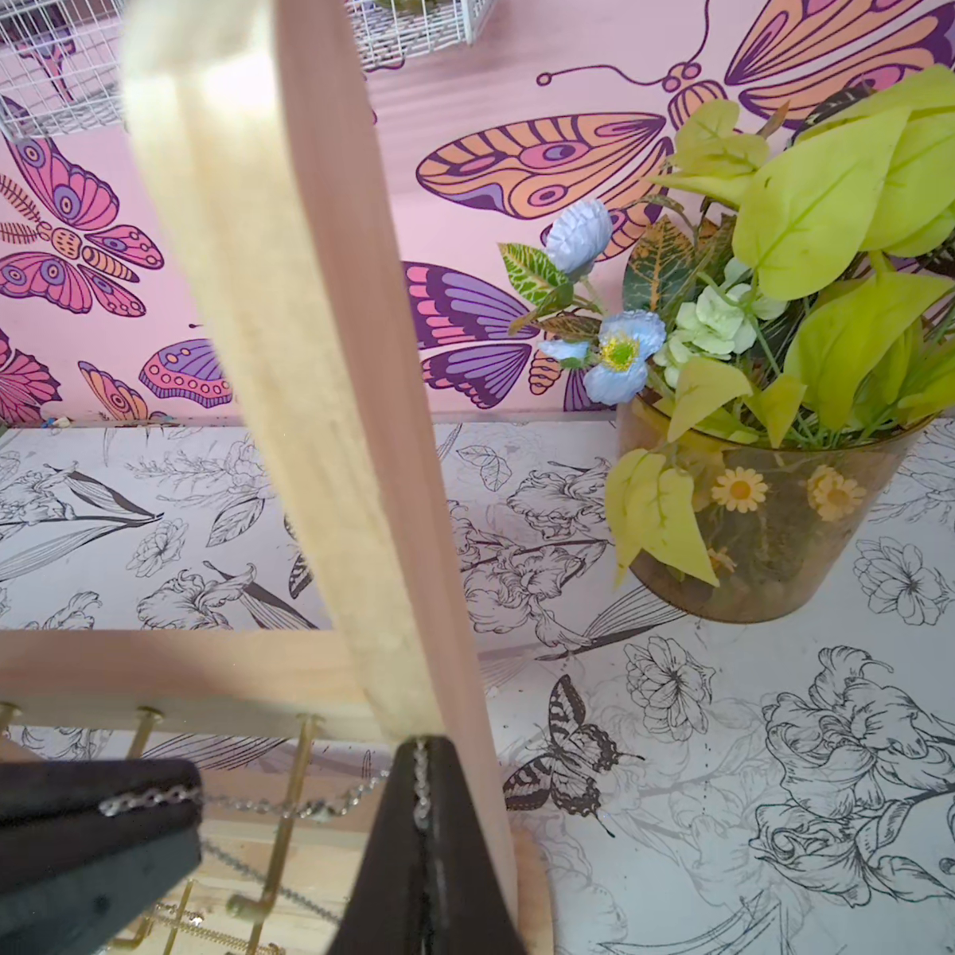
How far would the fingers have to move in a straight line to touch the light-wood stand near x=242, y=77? 3.8 inches.
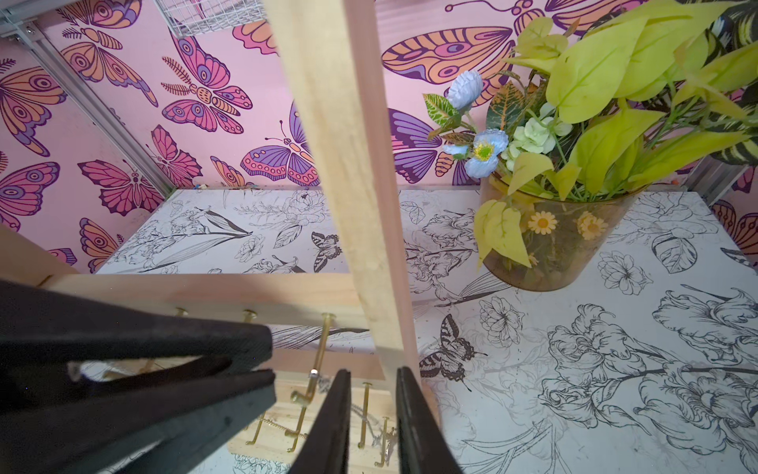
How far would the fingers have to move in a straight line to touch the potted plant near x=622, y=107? 12.2 inches.
